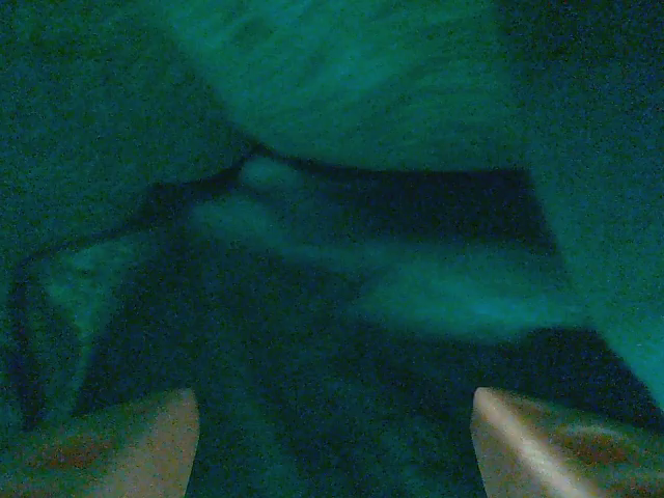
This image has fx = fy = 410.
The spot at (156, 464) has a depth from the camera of 0.073m.
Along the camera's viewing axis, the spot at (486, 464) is 0.086m out.
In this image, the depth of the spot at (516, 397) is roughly 0.083m.
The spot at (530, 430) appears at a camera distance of 0.070m.
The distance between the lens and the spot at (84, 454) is 0.070m.
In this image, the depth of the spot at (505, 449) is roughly 0.077m.
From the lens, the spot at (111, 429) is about 0.070m away.
